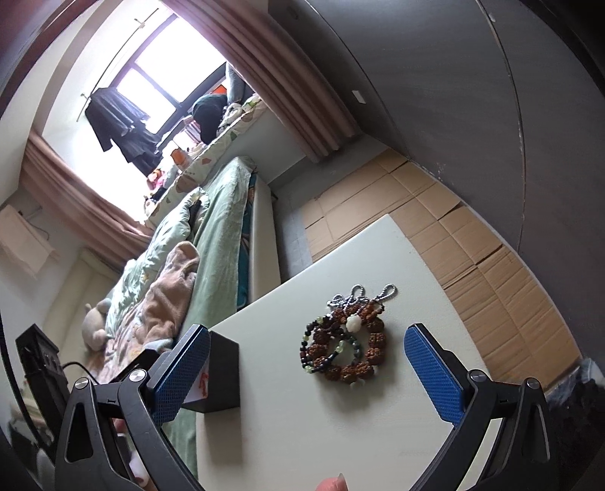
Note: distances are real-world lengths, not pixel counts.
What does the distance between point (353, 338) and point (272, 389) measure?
13.3 cm

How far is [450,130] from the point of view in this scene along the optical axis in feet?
1.686

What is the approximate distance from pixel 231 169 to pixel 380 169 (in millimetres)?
868

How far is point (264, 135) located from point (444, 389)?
174.7cm

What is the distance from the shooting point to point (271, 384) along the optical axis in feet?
0.924

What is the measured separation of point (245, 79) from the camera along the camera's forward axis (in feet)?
3.548

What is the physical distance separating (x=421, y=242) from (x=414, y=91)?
0.525 m

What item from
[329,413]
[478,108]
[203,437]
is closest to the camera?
[329,413]

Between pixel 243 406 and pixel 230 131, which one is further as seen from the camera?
pixel 230 131

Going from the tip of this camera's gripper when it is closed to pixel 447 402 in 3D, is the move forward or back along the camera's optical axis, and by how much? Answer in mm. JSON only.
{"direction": "back", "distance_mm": 67}

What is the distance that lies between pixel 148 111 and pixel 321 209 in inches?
93.69

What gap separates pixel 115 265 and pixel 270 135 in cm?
203.0

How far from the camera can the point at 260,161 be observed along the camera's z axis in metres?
1.621

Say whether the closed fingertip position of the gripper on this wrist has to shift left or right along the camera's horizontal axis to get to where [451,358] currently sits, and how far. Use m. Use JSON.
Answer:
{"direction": "right", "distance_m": 0.056}

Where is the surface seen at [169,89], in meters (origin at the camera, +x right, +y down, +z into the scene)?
(-1.501, -1.884, 1.715)

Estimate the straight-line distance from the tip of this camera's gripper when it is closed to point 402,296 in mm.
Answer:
153

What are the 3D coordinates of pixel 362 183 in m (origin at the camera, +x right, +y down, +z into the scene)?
(0.301, -0.412, 1.180)

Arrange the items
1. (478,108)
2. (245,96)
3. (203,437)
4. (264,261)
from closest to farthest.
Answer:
(203,437) < (478,108) < (264,261) < (245,96)

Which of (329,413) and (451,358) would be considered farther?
(329,413)

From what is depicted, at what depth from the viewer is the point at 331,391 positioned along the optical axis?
228 millimetres

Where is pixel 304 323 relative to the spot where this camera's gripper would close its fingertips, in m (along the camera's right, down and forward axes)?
(-0.003, 0.050, 0.181)

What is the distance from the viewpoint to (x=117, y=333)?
3.080 feet

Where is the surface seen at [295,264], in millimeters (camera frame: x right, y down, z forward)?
(-50, 20, 1141)

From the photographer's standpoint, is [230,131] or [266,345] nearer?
[266,345]

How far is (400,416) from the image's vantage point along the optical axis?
168 millimetres

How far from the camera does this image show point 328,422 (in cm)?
20.6

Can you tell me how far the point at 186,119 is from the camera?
4.680 feet
